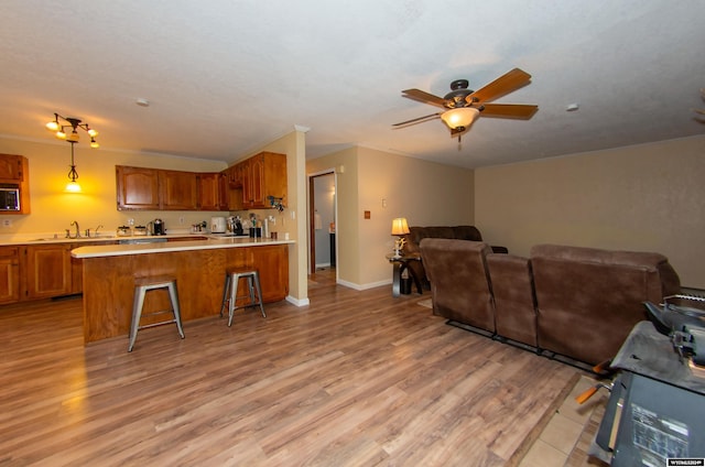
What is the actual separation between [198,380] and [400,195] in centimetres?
439

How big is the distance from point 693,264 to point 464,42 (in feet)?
18.7

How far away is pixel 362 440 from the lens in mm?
1629

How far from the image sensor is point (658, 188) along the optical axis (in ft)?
16.2

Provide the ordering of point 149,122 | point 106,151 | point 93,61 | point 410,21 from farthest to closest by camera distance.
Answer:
point 106,151 → point 149,122 → point 93,61 → point 410,21

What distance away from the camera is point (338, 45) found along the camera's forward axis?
2.09 m

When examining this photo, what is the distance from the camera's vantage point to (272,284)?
4.05 meters

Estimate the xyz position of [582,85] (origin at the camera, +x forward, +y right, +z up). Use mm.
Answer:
(2770, 2214, 1429)

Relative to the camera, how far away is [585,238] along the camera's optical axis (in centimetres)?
573

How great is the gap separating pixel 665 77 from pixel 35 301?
26.7ft

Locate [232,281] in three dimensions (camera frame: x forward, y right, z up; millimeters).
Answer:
(3385, -1408, -565)

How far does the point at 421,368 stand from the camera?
238 centimetres

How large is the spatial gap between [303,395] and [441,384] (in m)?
1.01

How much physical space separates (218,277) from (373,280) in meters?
2.59

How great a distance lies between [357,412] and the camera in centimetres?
185

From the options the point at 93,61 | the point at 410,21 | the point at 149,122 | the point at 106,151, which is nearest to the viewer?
the point at 410,21

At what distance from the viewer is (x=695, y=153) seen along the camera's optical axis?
181 inches

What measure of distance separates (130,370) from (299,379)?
1.41m

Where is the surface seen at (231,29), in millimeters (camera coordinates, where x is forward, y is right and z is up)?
(1901, -798, 1353)

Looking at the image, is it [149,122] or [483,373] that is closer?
[483,373]

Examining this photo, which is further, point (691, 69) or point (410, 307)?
point (410, 307)

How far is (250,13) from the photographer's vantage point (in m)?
1.76

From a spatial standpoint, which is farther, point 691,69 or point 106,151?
point 106,151
